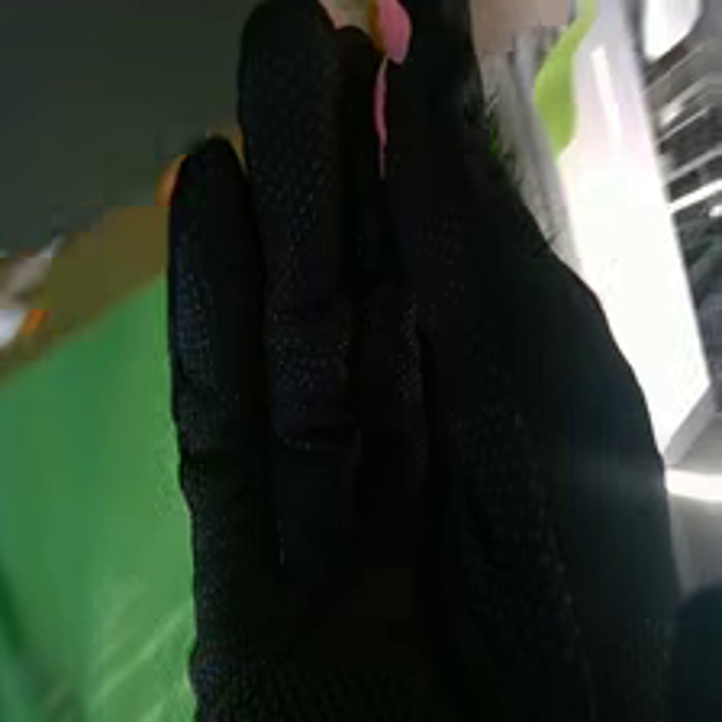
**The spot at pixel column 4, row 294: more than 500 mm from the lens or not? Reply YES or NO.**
NO

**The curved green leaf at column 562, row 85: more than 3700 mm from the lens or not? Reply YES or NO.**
NO

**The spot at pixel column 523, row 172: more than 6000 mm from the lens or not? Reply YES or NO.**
NO

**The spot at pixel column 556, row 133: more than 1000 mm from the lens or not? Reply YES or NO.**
YES

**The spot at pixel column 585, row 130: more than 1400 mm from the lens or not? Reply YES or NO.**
YES

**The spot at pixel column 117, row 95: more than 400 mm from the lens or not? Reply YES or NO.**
NO

